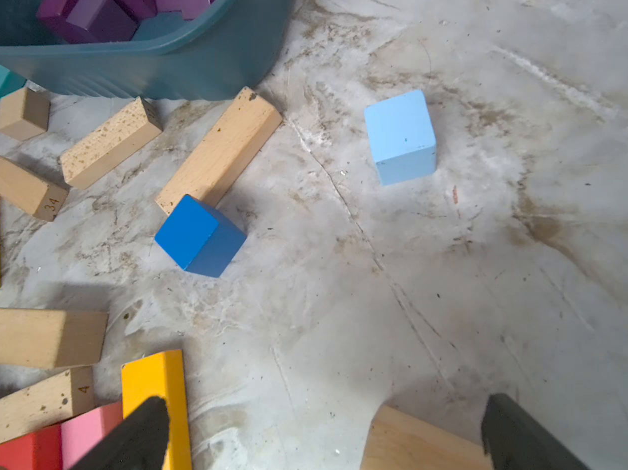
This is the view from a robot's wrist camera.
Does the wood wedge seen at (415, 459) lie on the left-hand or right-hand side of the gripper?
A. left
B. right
B.
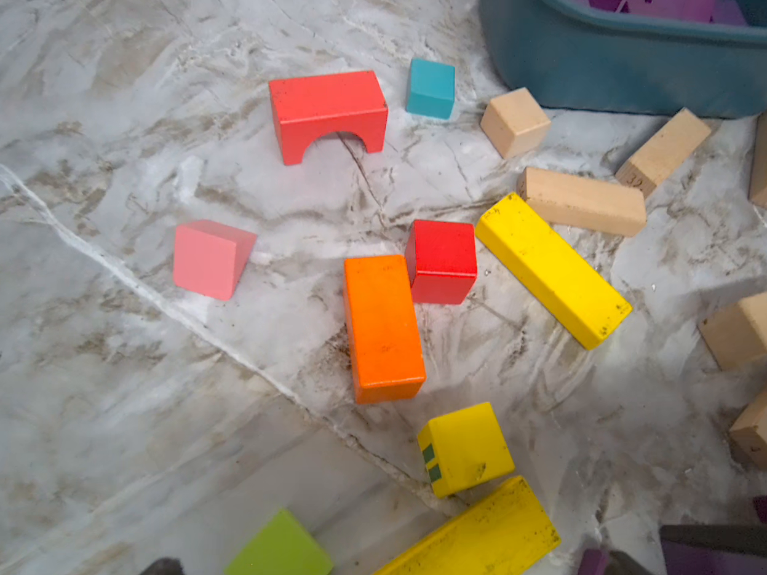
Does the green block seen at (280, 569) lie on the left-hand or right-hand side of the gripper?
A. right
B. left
B.
